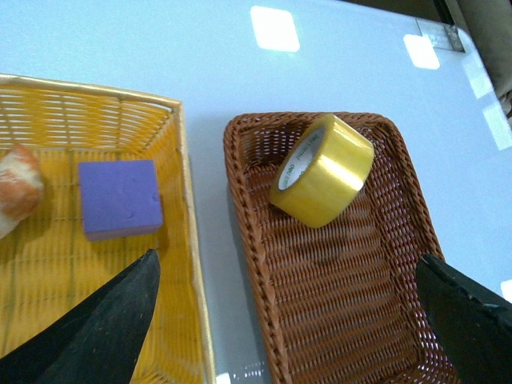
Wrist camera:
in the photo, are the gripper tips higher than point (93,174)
no
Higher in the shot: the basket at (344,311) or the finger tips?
the finger tips
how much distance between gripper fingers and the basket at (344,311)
about 12.1 in
